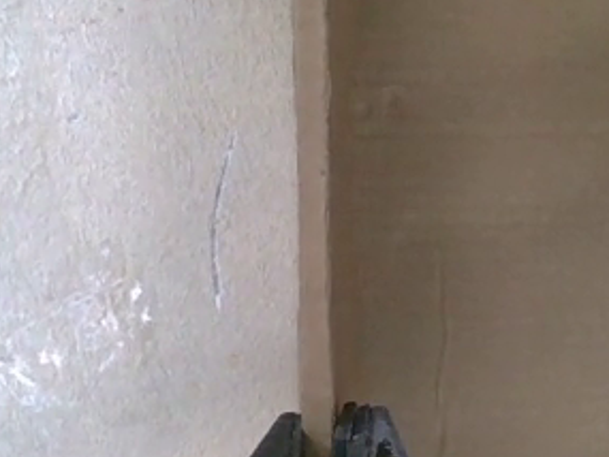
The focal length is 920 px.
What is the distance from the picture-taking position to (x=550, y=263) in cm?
19.3

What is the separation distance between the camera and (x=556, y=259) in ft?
0.63

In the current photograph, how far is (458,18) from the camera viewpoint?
193mm

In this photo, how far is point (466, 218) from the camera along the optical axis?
7.62 inches

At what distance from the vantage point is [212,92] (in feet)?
0.65

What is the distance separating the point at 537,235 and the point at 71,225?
0.322 ft

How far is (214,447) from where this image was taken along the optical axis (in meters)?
0.20

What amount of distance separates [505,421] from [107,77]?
0.11m

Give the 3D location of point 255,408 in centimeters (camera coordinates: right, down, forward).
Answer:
(-1.0, 3.8, 19.5)

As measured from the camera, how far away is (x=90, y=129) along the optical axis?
19.7cm

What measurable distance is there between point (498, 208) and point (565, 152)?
0.061ft

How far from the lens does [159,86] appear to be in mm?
197

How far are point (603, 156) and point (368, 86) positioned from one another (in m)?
0.05

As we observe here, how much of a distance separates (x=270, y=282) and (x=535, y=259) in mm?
57

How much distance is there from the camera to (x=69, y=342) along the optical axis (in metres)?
0.20

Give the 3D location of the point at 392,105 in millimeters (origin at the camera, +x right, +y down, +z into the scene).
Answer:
(19, -26, 194)

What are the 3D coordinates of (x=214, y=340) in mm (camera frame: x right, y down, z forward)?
(-18, 24, 195)

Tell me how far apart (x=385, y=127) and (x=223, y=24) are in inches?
1.59
